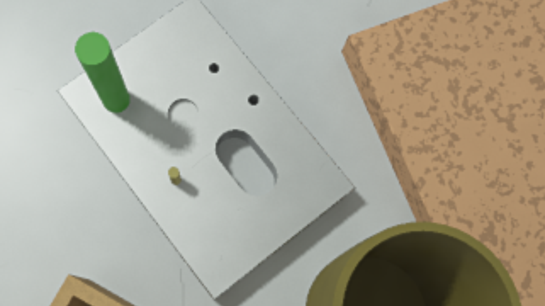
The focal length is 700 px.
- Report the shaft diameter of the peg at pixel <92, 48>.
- 12 mm
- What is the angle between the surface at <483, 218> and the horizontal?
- 0 degrees
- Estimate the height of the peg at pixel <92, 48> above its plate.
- 61 mm
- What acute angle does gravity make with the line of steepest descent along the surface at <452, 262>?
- 1 degree
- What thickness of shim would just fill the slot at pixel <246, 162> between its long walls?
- 17 mm
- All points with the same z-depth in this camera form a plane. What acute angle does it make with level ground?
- 13 degrees
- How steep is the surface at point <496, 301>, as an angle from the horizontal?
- 89 degrees
